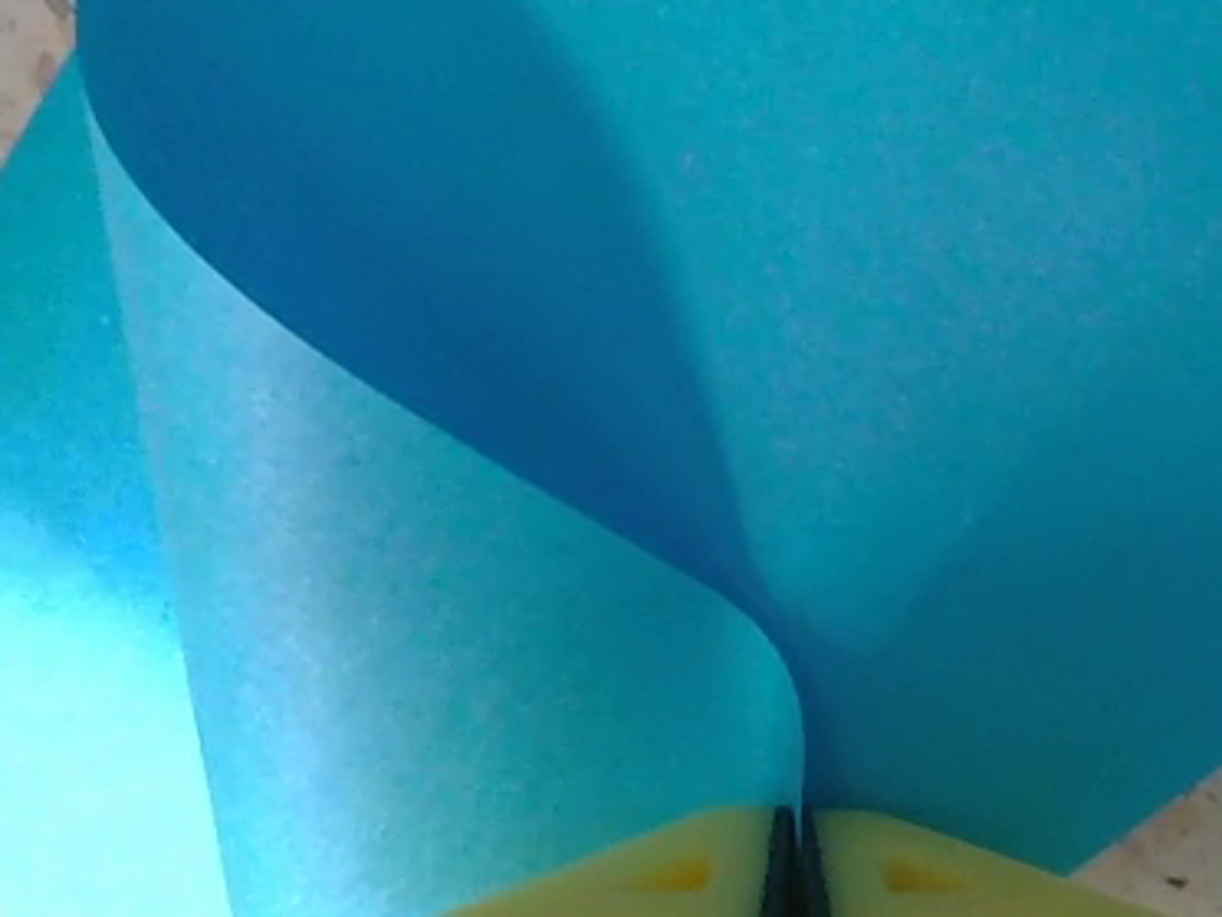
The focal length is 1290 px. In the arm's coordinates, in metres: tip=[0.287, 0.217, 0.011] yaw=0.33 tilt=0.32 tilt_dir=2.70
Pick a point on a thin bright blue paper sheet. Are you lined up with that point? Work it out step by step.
Thin bright blue paper sheet: at (918, 179)
Where the gripper would land: (805, 837)
Error right in the picture ≈ 0.008 m
Error up in the picture ≈ 0.049 m
Picture right, in the arm's axes = (cos(yaw), sin(yaw)) = (cos(0.33), sin(0.33)) = (0.946, 0.324)
Picture up, in the arm's axes = (-sin(yaw), cos(yaw)) = (-0.324, 0.946)
Move = error right × picture right + error up × picture up = 0.008 × (0.946, 0.324) + 0.049 × (-0.324, 0.946) = (-0.008, 0.049) m
Target = tip + move = (0.287, 0.217) + (-0.008, 0.049) = (0.279, 0.266) m
Distance to move = √((-0.008)² + 0.049²) = 0.050 m
Lined up (within 0.02 m)? 0.050 ≥ 0.02, so no
